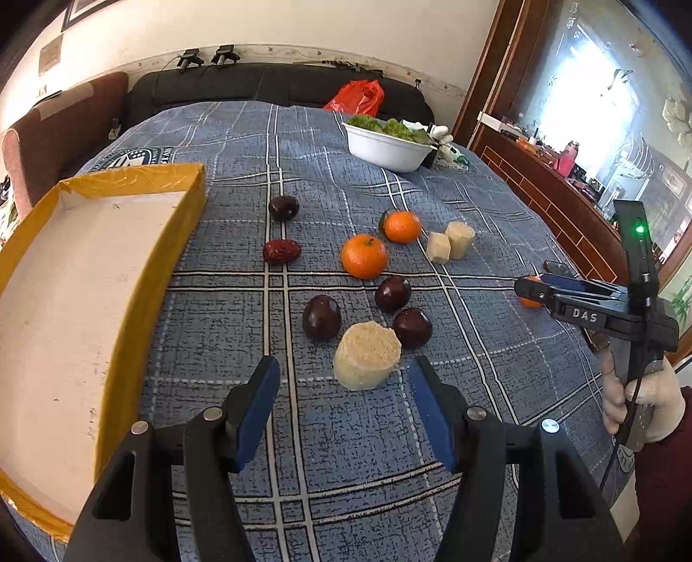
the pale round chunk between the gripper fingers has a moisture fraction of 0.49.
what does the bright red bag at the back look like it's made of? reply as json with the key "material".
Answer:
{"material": "plastic"}
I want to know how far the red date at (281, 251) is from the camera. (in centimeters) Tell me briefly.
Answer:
19.9 cm.
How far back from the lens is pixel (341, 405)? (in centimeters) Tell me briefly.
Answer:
Maybe 14.5 cm.
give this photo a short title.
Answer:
grippers over a table of snacks
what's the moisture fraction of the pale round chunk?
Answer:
0.49
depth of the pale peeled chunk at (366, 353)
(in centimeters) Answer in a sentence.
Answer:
The camera is 13.9 cm from the pale peeled chunk at (366, 353).
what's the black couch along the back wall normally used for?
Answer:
it's used for sitting or lounging on.
